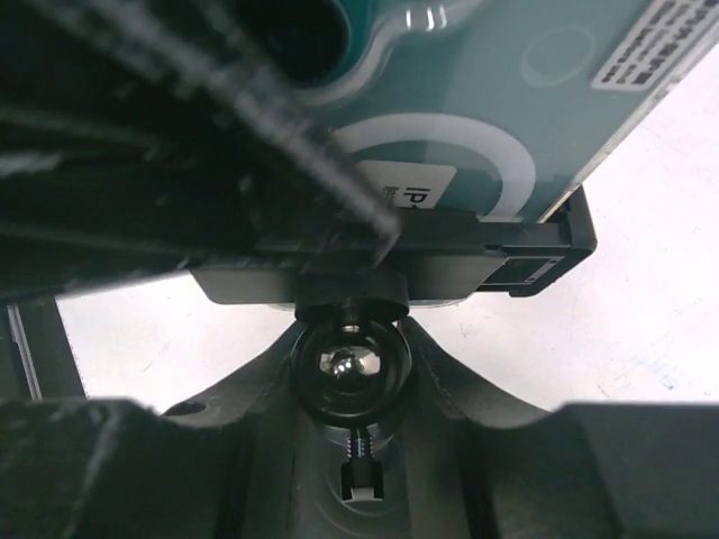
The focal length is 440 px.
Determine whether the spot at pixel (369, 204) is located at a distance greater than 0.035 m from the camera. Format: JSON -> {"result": true}
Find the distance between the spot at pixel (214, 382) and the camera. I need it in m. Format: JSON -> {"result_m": 0.283}
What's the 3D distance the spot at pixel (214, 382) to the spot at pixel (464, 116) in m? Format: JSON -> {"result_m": 0.253}
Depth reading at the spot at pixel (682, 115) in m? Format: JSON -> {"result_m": 0.341}
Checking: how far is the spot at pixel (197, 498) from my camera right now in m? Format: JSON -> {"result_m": 0.051}
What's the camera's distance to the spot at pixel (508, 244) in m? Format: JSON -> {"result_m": 0.104}
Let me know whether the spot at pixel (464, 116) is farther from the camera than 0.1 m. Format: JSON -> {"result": false}
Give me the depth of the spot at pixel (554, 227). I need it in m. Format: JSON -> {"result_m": 0.109}
